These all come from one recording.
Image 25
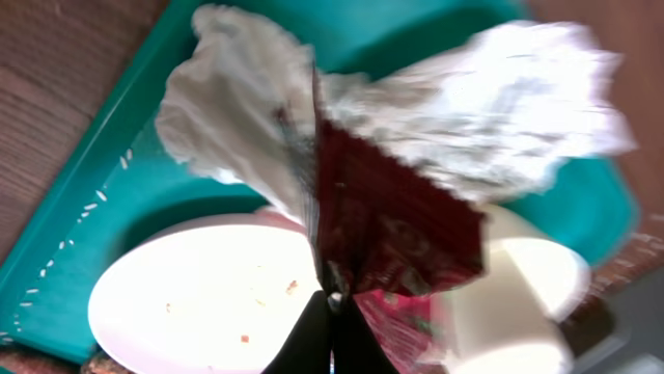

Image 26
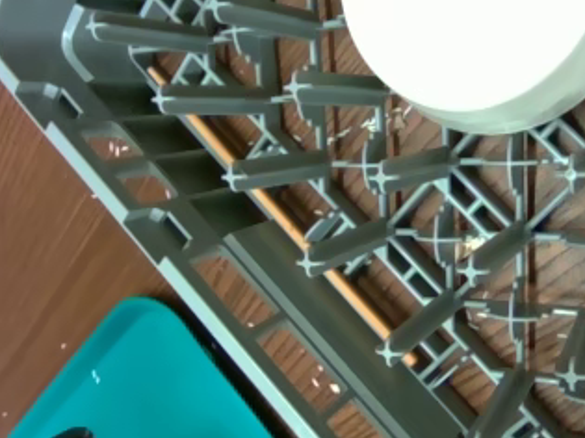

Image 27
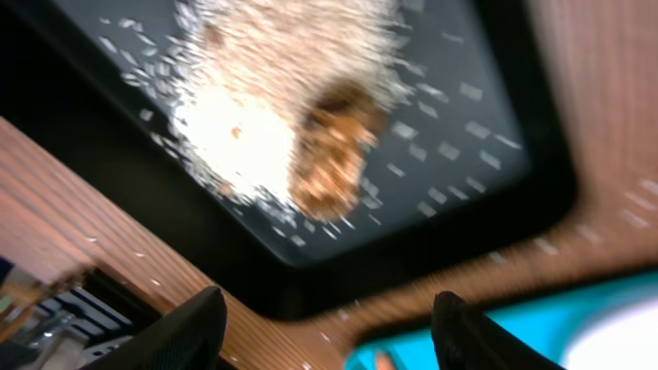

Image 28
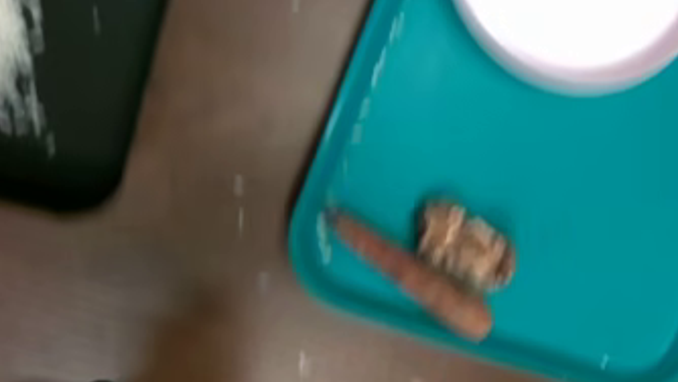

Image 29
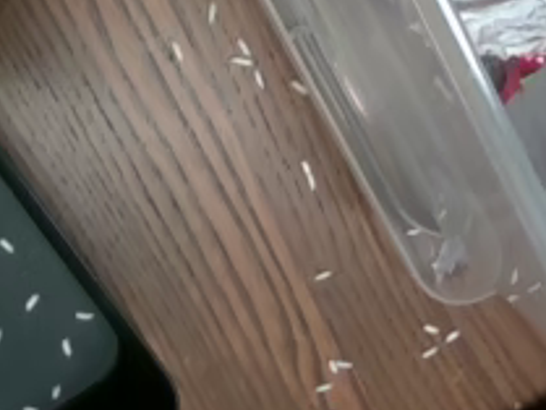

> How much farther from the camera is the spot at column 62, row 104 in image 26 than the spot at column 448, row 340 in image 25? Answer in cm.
17.8 centimetres
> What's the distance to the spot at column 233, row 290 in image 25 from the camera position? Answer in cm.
22.0 centimetres
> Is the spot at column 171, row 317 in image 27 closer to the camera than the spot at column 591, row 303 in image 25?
Yes
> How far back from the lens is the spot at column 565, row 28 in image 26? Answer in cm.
18.8 centimetres
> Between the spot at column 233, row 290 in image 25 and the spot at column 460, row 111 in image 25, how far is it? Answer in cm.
17.3 centimetres
